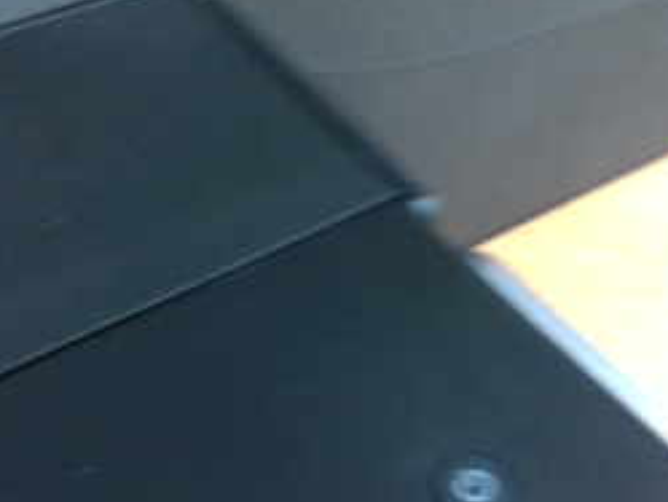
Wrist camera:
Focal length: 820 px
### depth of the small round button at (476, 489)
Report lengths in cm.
approximately 12.3 cm

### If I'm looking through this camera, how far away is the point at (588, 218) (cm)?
approximately 60.9 cm

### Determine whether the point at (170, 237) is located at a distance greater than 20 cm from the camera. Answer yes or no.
no

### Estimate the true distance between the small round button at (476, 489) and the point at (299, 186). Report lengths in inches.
approximately 3.2 in

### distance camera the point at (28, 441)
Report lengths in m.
approximately 0.136 m

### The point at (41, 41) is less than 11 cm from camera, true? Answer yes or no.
no

